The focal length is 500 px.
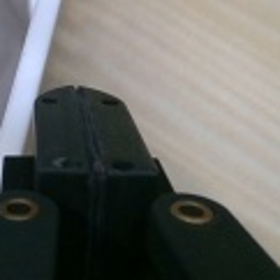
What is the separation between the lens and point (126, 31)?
202 mm

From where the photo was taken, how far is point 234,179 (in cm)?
19.5

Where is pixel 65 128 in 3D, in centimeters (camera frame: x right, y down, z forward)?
(-1.4, -0.2, 9.3)

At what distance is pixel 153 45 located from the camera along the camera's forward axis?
0.664 feet

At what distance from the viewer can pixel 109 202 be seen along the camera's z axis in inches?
3.11

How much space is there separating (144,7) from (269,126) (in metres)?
0.07

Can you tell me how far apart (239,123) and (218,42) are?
0.110 ft

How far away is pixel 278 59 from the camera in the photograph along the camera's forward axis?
0.693ft

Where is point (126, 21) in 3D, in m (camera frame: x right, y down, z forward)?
(-0.006, -0.047, 0.203)

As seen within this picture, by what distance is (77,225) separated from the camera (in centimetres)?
7.9

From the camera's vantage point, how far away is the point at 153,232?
73mm

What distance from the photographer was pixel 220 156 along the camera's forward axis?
0.644ft

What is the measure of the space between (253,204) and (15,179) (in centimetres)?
12.5

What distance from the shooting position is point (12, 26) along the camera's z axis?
0.608ft

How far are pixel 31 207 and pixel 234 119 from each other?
0.14 metres

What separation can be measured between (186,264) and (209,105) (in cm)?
14.1

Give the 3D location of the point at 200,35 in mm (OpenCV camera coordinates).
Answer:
(23, -42, 207)

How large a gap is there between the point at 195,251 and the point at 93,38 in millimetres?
144
